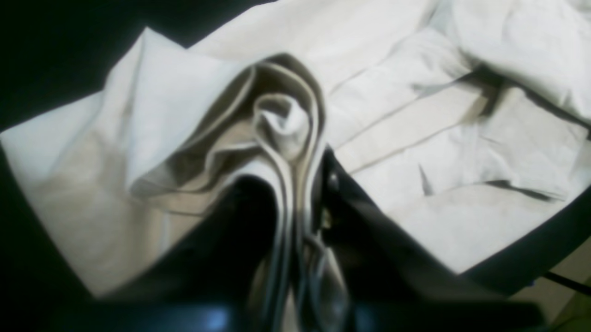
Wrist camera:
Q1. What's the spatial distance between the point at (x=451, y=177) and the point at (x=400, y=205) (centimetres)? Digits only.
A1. 3.4

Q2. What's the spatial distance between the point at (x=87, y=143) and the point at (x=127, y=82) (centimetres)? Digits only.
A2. 3.7

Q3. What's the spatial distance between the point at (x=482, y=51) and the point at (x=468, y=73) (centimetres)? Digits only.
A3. 1.2

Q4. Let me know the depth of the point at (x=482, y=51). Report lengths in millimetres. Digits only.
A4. 140

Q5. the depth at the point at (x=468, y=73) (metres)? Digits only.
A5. 0.145

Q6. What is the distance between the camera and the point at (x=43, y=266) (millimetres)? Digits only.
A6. 137

